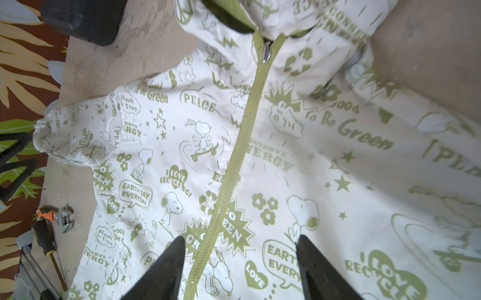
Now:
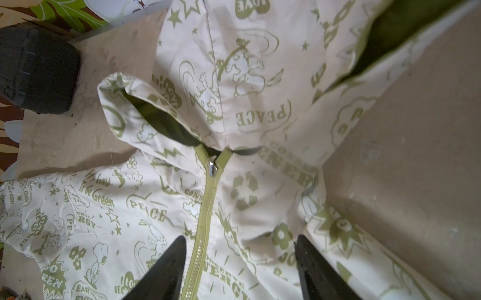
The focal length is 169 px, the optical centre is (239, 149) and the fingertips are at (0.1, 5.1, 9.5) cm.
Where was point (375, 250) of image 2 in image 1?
[416, 94]
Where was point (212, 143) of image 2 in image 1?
[266, 34]
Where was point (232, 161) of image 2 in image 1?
[286, 45]
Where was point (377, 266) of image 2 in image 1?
[417, 102]
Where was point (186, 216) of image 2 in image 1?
[233, 109]
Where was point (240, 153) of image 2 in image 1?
[294, 37]
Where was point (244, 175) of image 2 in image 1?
[297, 54]
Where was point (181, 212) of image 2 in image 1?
[228, 106]
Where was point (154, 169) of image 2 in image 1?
[208, 65]
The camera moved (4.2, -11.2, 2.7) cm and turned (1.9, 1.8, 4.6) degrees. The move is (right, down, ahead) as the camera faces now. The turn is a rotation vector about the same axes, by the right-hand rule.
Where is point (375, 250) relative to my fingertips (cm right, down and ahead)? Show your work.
Same point in image 1: (416, 94)
Lens distortion: small
With the camera's turn undone = (416, 94) rotated by (-1.9, -1.8, -4.6) degrees = (399, 89)
Shift in y = 89 - 250 = -161 px
Pixels from centre = 89 - 149 = -60 px
Depth = (focal length · move down - pixels from centre · move ahead) / shift = (169 · (-11.2) - (-60) · 2.7) / (-161) = (-1892.8 - (-162)) / (-161) = -1730.8 / (-161) = 10.8 cm
Right of the camera ≈ 8.7 cm
Down from the camera ≈ 6.1 cm
Offset = (right, down, depth) - fingertips = (8.7, 6.1, 10.8) - (0.1, 5.1, 9.5) = (8.6, 1.0, 1.3) cm
Would closing now pinch that exact spot? no
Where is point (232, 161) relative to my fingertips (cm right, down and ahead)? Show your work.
Same point in image 1: (286, 45)
Lens distortion: small
With the camera's turn undone = (286, 45) rotated by (-1.9, -1.8, -4.6) degrees = (271, 50)
Shift in y = 50 - 161 = -111 px
Pixels from centre = 50 - 149 = -99 px
Depth = (focal length · move down - pixels from centre · move ahead) / shift = (169 · (-11.2) - (-99) · 2.7) / (-111) = (-1892.8 - (-267.3)) / (-111) = -1625.5 / (-111) = 14.6 cm
Right of the camera = (x - centre x) · depth / focal length = (232 - 239) · 14.6 / 169 = -0.6 cm
Down from the camera = (y - centre y) · depth / focal length = (161 - 149) · 14.6 / 169 = 1.0 cm
Offset = (right, down, depth) - fingertips = (-0.6, 1.0, 14.6) - (0.1, 5.1, 9.5) = (-0.7, -4.1, 5.1) cm
Would closing now pinch that exact spot? no
